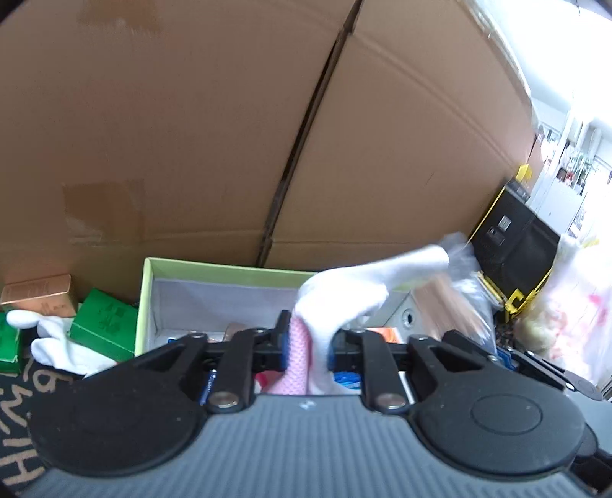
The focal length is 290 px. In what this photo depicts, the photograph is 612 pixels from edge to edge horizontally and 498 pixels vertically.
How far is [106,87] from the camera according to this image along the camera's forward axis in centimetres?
13.3

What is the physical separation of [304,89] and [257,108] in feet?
0.148

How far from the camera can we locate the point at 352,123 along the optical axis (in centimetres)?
26.0

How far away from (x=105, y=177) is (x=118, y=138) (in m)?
0.032

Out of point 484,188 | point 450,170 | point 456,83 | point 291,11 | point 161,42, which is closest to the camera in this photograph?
point 161,42

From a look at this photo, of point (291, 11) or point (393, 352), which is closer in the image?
point (393, 352)

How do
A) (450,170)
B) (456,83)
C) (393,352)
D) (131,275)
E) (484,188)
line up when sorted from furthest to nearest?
(484,188) → (450,170) → (456,83) → (131,275) → (393,352)

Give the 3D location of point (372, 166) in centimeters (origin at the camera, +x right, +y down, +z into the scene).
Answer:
(7.3, -9.4, 30.5)

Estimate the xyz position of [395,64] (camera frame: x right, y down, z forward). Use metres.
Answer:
(0.089, -0.187, 0.235)

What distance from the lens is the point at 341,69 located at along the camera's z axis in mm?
220

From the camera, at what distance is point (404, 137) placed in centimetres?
30.0

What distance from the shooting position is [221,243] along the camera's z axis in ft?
0.887

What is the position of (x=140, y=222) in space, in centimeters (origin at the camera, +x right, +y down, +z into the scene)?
(-13.9, -2.4, 21.1)

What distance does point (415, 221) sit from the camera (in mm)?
406

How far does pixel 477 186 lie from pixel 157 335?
53.0cm

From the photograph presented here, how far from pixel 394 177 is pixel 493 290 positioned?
36.6 centimetres

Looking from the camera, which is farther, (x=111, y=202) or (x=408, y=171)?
(x=408, y=171)

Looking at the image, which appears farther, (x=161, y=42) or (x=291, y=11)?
(x=291, y=11)

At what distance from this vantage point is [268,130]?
0.751 ft

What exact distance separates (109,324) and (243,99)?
215 mm

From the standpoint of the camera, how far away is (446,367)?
0.079 metres

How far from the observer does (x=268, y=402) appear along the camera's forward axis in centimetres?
6.1

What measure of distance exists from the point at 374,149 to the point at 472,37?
22.6 centimetres
